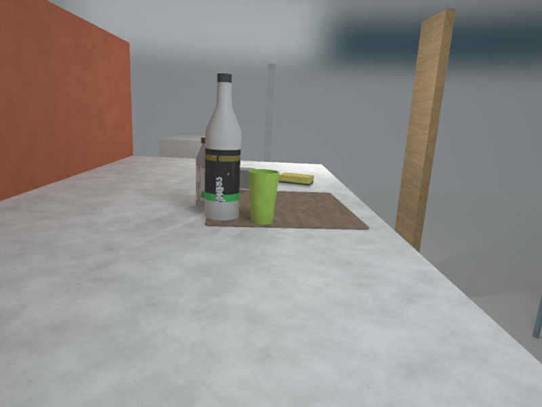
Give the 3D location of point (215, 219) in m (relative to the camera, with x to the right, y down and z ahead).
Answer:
(-0.120, 0.034, 0.820)

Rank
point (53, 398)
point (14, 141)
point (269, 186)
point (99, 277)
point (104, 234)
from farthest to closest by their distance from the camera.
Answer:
1. point (14, 141)
2. point (269, 186)
3. point (104, 234)
4. point (99, 277)
5. point (53, 398)

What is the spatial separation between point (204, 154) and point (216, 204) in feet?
0.495

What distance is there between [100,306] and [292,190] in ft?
2.627

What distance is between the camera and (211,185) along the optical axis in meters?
0.807

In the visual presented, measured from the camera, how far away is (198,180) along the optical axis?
91.6 centimetres

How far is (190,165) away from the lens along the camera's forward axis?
1.580 m

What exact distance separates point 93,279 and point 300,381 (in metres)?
0.325

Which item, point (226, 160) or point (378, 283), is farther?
point (226, 160)

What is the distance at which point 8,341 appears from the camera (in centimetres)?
38.0

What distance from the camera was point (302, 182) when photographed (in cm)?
127.9

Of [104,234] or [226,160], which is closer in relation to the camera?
[104,234]

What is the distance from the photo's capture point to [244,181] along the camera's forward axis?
46.10 inches

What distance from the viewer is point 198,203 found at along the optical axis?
0.927 metres

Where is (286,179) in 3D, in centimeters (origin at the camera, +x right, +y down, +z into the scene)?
(5.2, -8.1, 129.6)

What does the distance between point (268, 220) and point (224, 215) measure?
9.5 cm

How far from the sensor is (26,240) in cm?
65.3
